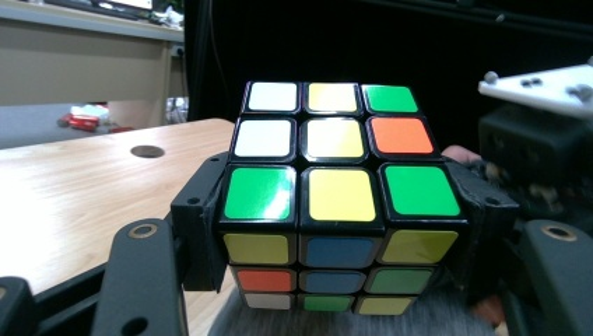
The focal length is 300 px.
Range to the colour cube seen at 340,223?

Approximately 8 centimeters

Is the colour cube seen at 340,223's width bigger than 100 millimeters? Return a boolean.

False

